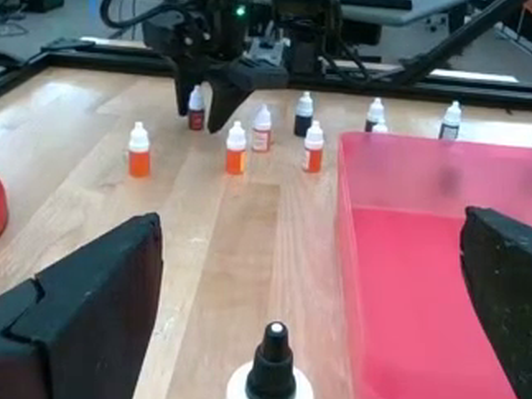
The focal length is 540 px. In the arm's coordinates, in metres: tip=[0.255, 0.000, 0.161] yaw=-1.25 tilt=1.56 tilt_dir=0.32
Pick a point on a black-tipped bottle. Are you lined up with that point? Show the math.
Black-tipped bottle: at (270, 388)
Going straight down, the gripper lands: below the image
Gap right in the image ≈ 0.000 m
Gap up in the image ≈ 0.028 m
Image right, in the arm's axes = (cos(yaw), sin(yaw)) = (cos(-1.25), sin(-1.25)) = (0.315, -0.949)
Image up, in the arm's axes = (-sin(yaw), cos(yaw)) = (0.949, 0.315)
Move = gap right × image right + gap up × image up = 0.000 × (0.315, -0.949) + 0.028 × (0.949, 0.315) = (0.027, 0.009) m
Target = tip + move = (0.255, 0.000) + (0.027, 0.009) = (0.282, 0.009) m
Length of the move = √(0.027² + 0.009²) = 0.028 m
Lined up (within 0.02 m)? 0.028 ≥ 0.02, so no
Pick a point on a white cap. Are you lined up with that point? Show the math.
White cap: at (139, 136)
Going straight down, the gripper lands: below the image
Gap right in the image ≈ -0.114 m
Gap up in the image ≈ 0.379 m
Image right, in the arm's axes = (cos(yaw), sin(yaw)) = (cos(-1.25), sin(-1.25)) = (0.315, -0.949)
Image up, in the arm's axes = (-sin(yaw), cos(yaw)) = (0.949, 0.315)
Move = gap right × image right + gap up × image up = -0.114 × (0.315, -0.949) + 0.379 × (0.949, 0.315) = (0.324, 0.228) m
Target = tip + move = (0.255, 0.000) + (0.324, 0.228) = (0.579, 0.228) m
Length of the move = √(0.324² + 0.228²) = 0.396 m
Lined up (within 0.02 m)? 0.396 ≥ 0.02, so no
